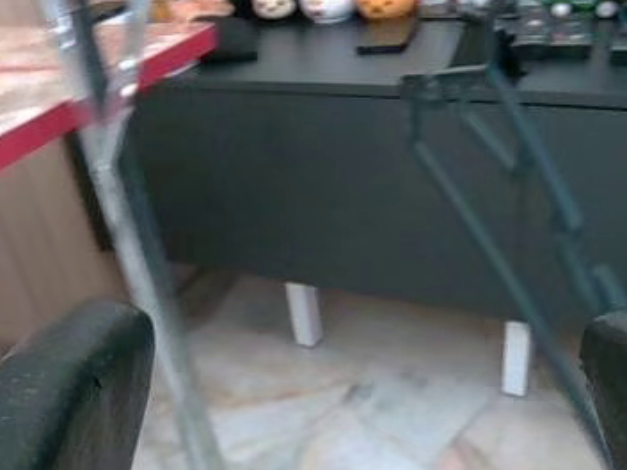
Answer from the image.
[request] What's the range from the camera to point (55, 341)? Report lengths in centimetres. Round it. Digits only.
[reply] 8
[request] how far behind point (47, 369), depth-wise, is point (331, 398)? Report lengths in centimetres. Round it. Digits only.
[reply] 111
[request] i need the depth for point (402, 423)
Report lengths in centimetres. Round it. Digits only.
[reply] 112
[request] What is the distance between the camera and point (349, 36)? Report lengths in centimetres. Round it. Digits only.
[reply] 114
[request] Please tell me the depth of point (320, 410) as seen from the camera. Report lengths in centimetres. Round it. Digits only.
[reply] 117
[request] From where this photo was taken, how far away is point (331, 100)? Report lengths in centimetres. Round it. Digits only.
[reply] 95
